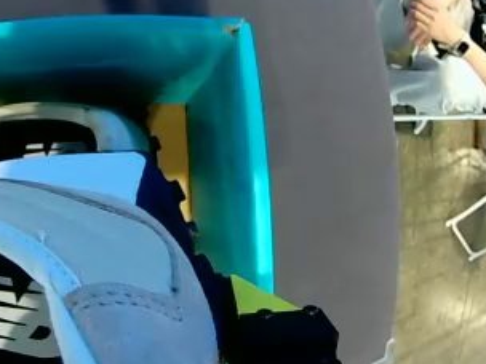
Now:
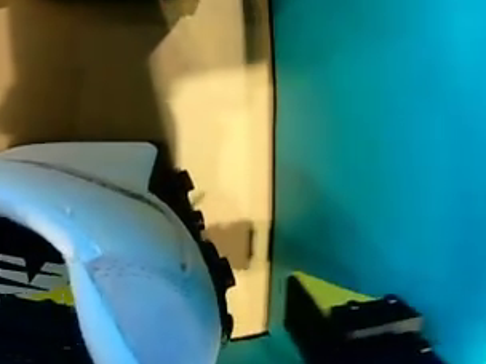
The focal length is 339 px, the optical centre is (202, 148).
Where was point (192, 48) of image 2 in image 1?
hidden
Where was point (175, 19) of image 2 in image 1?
hidden
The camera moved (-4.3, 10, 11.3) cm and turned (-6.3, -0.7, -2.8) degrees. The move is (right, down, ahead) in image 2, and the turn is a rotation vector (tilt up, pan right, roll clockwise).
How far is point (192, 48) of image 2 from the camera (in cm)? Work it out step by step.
Same point in image 1: hidden, so can't triangulate
Depth ≈ 16.0 cm
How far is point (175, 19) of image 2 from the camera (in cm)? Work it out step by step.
Same point in image 1: hidden, so can't triangulate
Depth ≈ 15.8 cm
